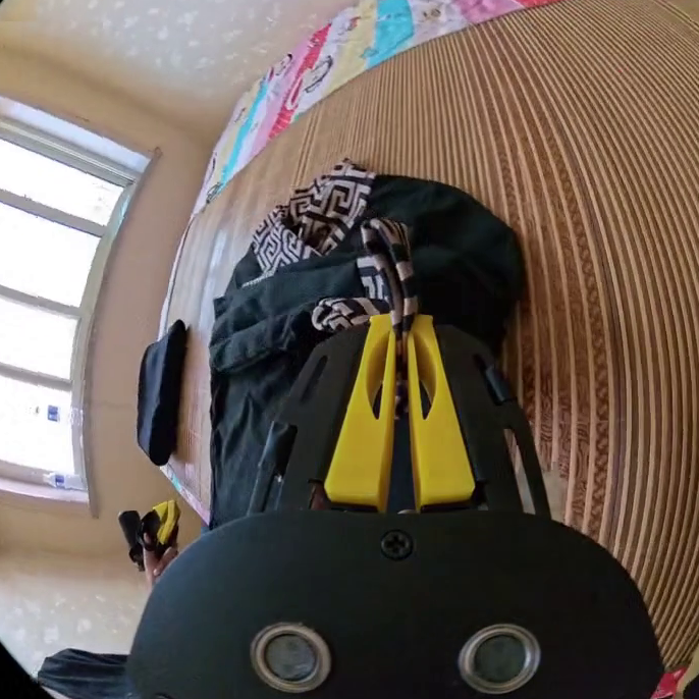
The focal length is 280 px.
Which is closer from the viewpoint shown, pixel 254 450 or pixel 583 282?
pixel 583 282

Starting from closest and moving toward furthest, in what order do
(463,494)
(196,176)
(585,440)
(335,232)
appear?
(463,494)
(585,440)
(335,232)
(196,176)

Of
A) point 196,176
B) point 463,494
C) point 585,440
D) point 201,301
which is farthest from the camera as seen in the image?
point 196,176

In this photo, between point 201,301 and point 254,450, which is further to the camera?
point 201,301

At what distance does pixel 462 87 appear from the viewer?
26.9 centimetres

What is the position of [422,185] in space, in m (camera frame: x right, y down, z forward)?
(0.074, -0.176, 0.268)

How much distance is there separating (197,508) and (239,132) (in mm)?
1317

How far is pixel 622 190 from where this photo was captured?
14.1cm

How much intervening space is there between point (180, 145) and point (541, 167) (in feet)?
6.700

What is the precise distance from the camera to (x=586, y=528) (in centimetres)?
13.5

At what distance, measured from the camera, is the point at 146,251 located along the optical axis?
1.337 metres

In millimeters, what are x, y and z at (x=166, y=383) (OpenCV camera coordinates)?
(-507, 100, 714)

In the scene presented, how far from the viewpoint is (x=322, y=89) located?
0.539m

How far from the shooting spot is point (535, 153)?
0.198 meters

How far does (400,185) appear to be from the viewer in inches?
11.37

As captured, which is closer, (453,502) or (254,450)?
(453,502)

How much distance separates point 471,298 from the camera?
0.638 ft

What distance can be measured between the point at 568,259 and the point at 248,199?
27.81 inches

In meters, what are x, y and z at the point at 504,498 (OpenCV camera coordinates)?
(0.034, 0.036, 0.055)

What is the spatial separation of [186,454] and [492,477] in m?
0.786

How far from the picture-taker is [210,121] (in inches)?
52.52

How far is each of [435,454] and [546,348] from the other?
172 mm

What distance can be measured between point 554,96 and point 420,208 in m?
0.219
